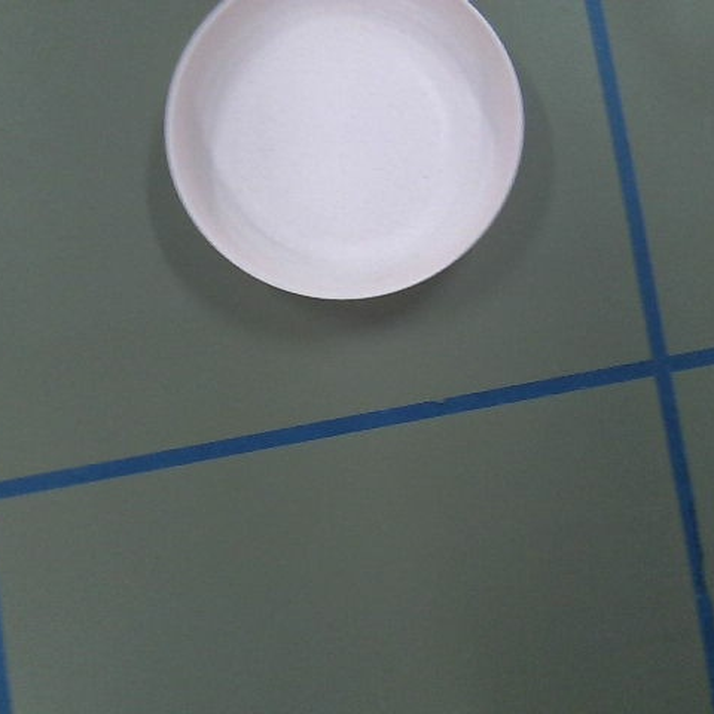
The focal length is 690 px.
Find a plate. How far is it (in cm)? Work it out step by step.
Location: (345, 133)
Opposite edges: (167, 149), (521, 149)
Span in pixels = 521 - 167 = 354 px
Actual span ≈ 21.0 cm
Distance = focal length × actual span / span in pixels = 690 × 21.0 / 354 = 40.9 cm
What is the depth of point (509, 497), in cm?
41.2
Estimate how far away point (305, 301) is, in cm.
41.6
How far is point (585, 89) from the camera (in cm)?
42.9
